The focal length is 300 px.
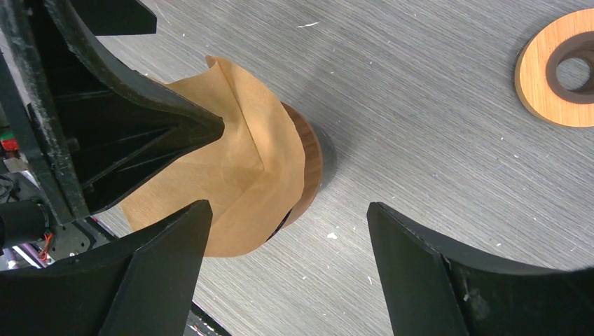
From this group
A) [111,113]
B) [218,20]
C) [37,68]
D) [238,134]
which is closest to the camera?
[37,68]

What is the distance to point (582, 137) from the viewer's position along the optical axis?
282 mm

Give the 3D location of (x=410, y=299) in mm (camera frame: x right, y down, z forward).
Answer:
(38, 42, 98)

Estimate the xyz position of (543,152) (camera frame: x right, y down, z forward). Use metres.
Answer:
(0.243, -0.018, 0.291)

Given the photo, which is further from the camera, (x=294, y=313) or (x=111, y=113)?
(x=294, y=313)

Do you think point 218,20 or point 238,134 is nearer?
point 238,134

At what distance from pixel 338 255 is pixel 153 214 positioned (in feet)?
0.774

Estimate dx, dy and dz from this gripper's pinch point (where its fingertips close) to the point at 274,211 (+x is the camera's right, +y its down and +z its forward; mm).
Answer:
(-6, 0, -7)

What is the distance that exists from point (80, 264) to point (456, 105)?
33.3 cm

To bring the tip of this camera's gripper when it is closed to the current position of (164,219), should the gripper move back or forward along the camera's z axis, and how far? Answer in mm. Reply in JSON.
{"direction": "back", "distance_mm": 35}

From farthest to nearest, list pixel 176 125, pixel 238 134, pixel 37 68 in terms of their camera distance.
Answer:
pixel 238 134 > pixel 176 125 > pixel 37 68

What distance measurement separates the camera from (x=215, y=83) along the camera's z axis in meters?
0.148

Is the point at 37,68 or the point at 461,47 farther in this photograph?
the point at 461,47

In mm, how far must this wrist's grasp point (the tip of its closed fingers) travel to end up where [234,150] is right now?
44

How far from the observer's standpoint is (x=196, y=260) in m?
0.131

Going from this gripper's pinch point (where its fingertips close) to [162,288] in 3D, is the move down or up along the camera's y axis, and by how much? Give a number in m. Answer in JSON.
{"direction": "down", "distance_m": 0.019}

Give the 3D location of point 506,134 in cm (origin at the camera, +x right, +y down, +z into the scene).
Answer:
(21.2, -3.7, 29.8)

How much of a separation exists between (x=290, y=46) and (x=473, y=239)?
289mm

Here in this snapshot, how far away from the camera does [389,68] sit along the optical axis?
0.321 metres

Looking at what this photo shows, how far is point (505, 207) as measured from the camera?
303 millimetres

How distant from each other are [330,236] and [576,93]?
0.271 m

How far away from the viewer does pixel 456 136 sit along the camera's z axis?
0.310m

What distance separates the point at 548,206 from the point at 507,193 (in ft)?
0.124

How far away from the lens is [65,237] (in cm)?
44.0

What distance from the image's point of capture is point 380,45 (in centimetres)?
32.1

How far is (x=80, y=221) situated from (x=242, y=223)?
0.413m

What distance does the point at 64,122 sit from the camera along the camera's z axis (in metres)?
0.100
